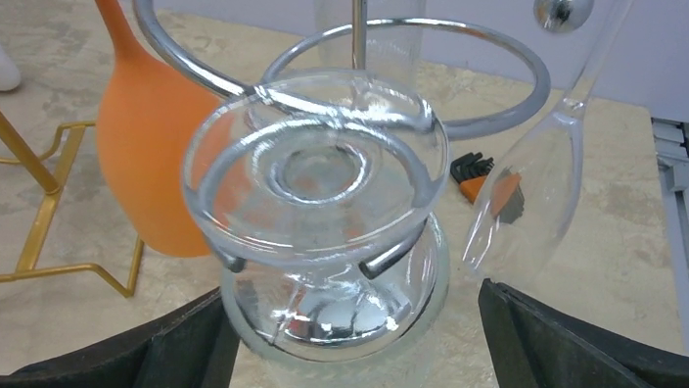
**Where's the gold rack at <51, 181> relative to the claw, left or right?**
Left.

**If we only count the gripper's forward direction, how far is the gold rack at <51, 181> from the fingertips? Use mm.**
144 mm.

